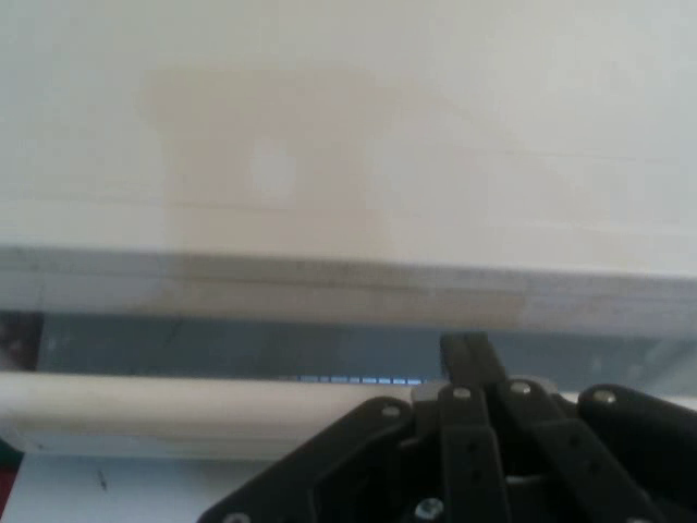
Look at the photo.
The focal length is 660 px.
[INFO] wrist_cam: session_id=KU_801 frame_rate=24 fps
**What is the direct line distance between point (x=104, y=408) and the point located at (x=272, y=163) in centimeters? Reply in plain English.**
The direct distance between point (x=104, y=408) and the point located at (x=272, y=163) works out to 10.9cm.

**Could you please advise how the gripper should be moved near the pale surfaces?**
Slowly, avoiding scrapes or bumps.

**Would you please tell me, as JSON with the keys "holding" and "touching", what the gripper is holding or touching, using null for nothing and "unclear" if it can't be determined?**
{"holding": null, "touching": "unclear"}

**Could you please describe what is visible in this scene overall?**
A broad, pale cream surface with a faint discoloured patch fills the upper part of the view, ending in a straight edge. Below it are a grey-blue band and a pale, rail-like strip running across the photo. A black mechanical gripper with visible screws reaches in from the lower right.

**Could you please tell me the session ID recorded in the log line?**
The session ID is KU_801.

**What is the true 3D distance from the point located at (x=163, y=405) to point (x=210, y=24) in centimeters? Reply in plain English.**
The distance of the point located at (x=163, y=405) from point (x=210, y=24) is about 17.0cm.

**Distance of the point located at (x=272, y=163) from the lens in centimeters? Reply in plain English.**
From where the picture was taken, the point located at (x=272, y=163) is about 26.2cm away.

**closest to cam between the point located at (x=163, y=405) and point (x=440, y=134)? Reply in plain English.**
Of the point located at (x=163, y=405) and point (x=440, y=134), the camera is closer to the point located at (x=163, y=405).

